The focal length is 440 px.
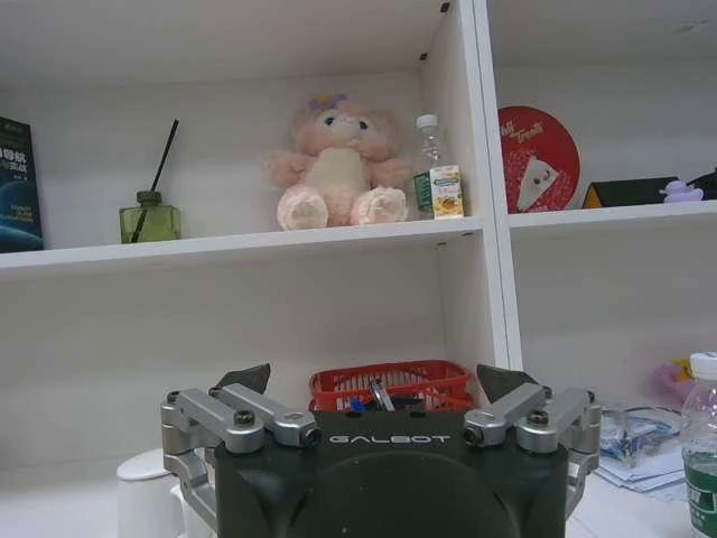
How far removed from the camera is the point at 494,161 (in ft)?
1.973

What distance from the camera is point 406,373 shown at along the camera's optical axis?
2.652 feet

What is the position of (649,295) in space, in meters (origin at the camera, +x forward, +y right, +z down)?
(0.863, 0.585, 0.045)

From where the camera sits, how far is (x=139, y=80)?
775mm

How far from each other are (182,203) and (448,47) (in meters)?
0.528

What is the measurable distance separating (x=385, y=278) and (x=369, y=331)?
0.339ft

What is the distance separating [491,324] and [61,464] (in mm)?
756

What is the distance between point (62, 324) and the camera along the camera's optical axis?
2.544 ft

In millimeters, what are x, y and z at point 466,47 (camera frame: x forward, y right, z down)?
(607, 157, -314)

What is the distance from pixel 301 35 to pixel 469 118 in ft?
0.997

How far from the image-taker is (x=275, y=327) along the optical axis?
803 millimetres

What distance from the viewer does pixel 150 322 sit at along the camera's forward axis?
2.582 feet

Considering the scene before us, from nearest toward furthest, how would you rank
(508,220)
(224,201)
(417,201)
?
1. (508,220)
2. (417,201)
3. (224,201)

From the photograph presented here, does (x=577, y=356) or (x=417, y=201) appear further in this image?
(x=577, y=356)

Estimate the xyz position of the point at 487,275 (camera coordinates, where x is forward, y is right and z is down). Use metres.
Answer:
(0.595, 0.182, 0.003)

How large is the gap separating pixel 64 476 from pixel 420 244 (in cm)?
69.3

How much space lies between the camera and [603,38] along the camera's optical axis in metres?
0.778

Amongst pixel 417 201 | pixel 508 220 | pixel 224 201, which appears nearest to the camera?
pixel 508 220

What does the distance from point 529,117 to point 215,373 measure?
72.8 centimetres

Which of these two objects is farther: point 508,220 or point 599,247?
point 599,247

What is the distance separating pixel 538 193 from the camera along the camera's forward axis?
2.537 ft

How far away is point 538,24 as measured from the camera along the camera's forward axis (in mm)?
715

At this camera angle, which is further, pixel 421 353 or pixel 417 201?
pixel 421 353
